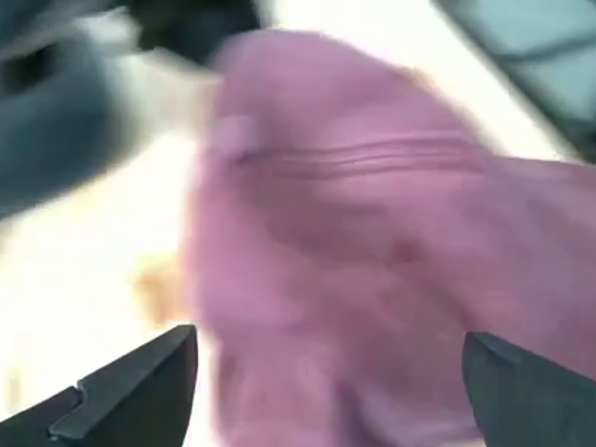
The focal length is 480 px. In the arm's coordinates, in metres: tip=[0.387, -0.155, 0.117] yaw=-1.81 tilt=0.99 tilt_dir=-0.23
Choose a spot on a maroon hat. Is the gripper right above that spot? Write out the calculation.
Maroon hat: pixel (386, 239)
Spot straight below the gripper: (334, 440)
Offset right in the picture ~ 0.024 m
Offset up in the picture ~ 0.078 m
Picture right, in the arm's axes = (cos(yaw), sin(yaw)) = (cos(-1.81), sin(-1.81)) = (-0.237, -0.972)
Picture up, in the arm's axes = (-sin(yaw), cos(yaw)) = (0.972, -0.237)
Move = offset right * picture right + offset up * picture up = 0.024 * (-0.237, -0.972) + 0.078 * (0.972, -0.237) = (0.070, -0.042) m
Goal = tip + move = (0.387, -0.155) + (0.070, -0.042) = (0.457, -0.197) m
Distance to move = sqrt(0.070**2 + (-0.042)**2) = 0.082 m
Lined up (within 0.02 m)? 0.082 >= 0.02, so no
